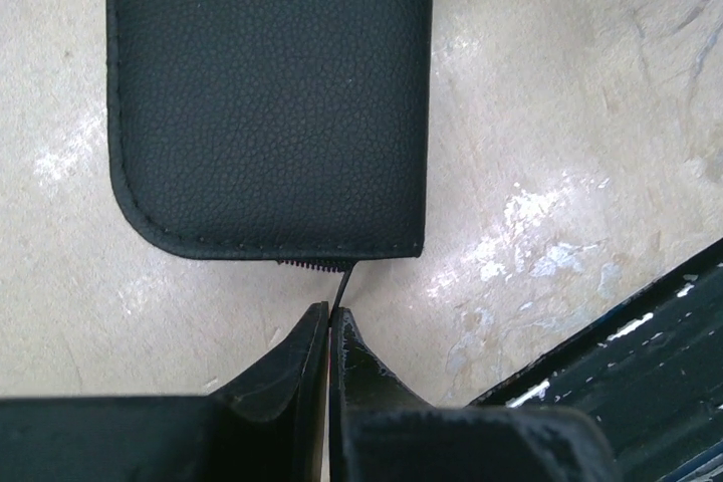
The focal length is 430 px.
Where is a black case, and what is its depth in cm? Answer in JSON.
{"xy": [268, 89], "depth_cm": 13.8}
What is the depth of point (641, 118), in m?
0.153
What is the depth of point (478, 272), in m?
0.158
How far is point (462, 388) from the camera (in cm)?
16.3
